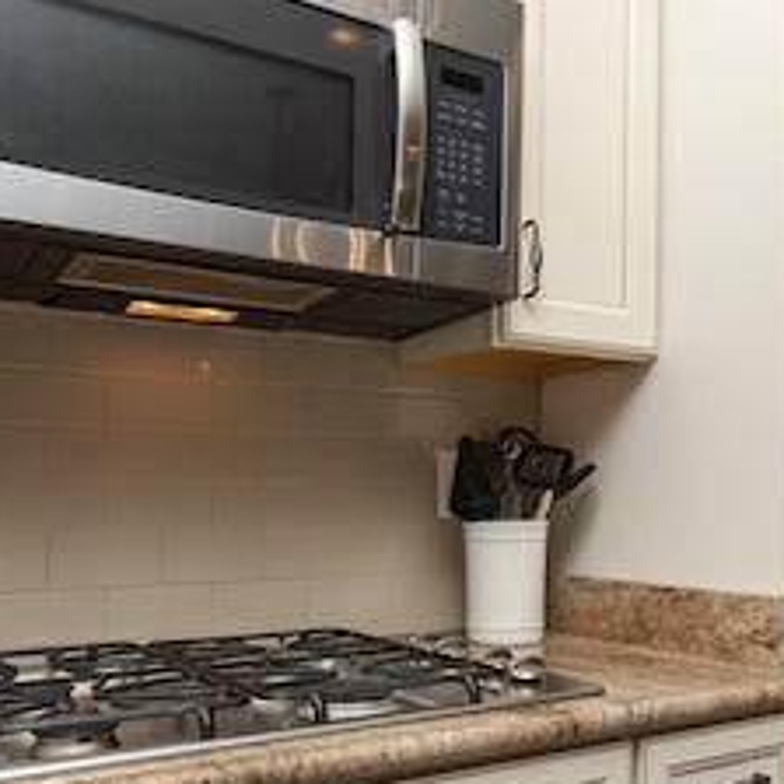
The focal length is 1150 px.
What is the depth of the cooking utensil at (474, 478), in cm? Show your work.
Edge pixels: (472, 436), (468, 521)
Physical span: about 14.6 cm
Apparent span = sqrt((472 - 468)^2 + (521 - 436)^2) = 85 px
Distance = focal length * physical span / apparent span = 1150 * 14.6 / 85 = 197.5 cm
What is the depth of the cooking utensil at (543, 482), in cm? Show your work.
Edge pixels: (545, 445), (545, 518)
Physical span: about 12.2 cm
Apparent span = 518 - 445 = 73 px
Distance = focal length * physical span / apparent span = 1150 * 12.2 / 73 = 192.2 cm
